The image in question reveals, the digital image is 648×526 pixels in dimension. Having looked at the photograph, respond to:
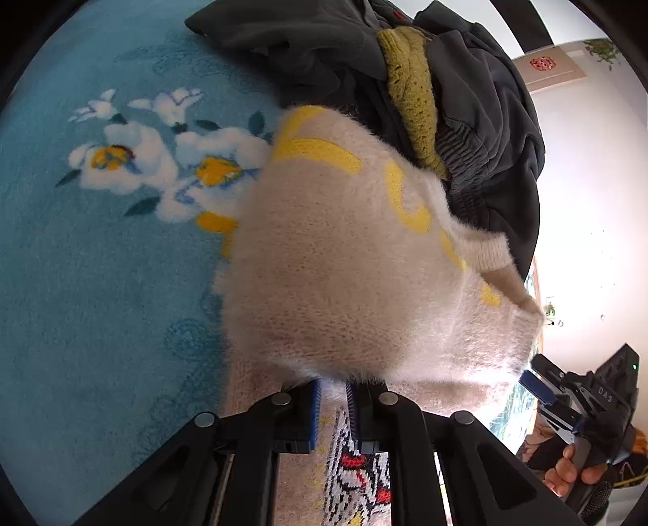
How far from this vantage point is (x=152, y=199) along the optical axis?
124mm

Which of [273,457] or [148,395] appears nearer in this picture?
[273,457]

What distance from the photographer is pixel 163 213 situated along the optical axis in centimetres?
12.8

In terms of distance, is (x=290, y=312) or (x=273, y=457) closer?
(x=273, y=457)

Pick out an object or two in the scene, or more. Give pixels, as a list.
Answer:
- bed [101, 283]
- sweater [365, 275]

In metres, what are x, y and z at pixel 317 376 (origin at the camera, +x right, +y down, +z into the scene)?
(-0.004, 0.040, 0.101)

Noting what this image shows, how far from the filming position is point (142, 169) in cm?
12.0

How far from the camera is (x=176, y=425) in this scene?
110mm

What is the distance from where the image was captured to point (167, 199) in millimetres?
130

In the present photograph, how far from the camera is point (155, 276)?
12.2 cm

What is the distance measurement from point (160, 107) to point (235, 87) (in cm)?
7.4

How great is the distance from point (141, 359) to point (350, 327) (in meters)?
0.119

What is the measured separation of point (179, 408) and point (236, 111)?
0.730 feet

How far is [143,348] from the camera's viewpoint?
0.366ft

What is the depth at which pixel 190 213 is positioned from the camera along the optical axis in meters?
0.139

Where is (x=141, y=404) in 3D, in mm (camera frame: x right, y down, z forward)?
(-108, 72, 103)

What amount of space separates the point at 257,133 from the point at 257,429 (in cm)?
20.2

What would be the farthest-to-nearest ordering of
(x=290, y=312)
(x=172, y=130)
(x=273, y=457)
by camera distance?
(x=172, y=130) → (x=290, y=312) → (x=273, y=457)
